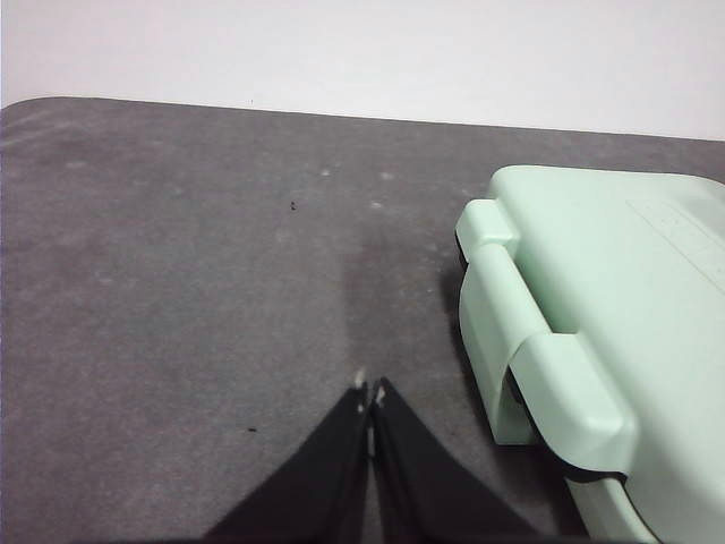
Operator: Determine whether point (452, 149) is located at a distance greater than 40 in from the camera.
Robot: no
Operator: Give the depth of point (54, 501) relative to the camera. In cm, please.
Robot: 21.1 cm
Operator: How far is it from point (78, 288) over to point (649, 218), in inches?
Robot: 13.6 in
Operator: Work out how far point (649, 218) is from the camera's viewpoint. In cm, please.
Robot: 28.7 cm
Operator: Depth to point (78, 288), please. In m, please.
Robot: 0.330 m
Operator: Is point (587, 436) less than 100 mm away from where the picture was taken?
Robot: no
